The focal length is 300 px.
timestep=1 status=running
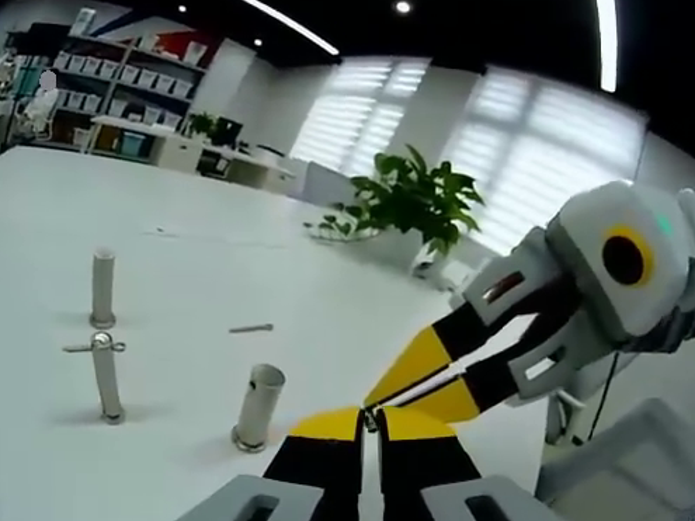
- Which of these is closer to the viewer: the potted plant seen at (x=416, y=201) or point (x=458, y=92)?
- The potted plant seen at (x=416, y=201) is the nearer one.
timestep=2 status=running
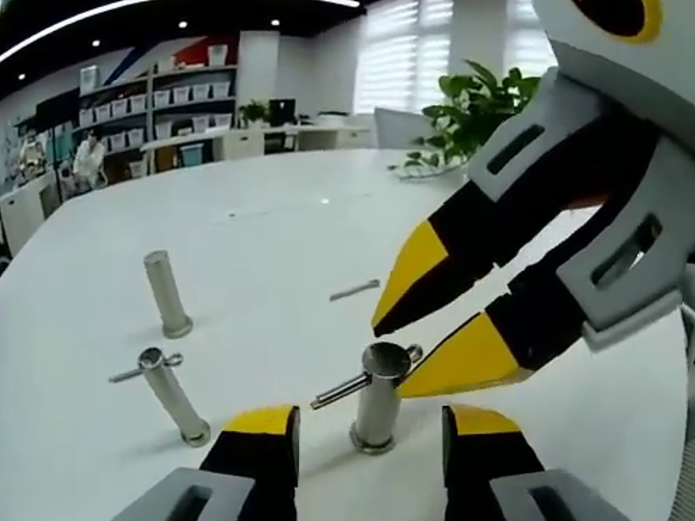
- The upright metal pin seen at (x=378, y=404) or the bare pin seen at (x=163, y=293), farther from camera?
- The more distant is the bare pin.
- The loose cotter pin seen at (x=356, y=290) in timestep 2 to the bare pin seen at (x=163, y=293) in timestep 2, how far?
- Approximately 6.5 inches.
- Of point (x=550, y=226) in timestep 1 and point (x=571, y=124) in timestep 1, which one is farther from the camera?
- My answer is point (x=571, y=124) in timestep 1.
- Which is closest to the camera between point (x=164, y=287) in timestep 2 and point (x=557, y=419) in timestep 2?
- That's point (x=557, y=419) in timestep 2.
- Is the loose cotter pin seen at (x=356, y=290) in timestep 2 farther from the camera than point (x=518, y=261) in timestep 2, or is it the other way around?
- The more distant is point (x=518, y=261) in timestep 2.
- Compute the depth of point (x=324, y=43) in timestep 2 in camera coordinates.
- 171.9 inches from the camera.
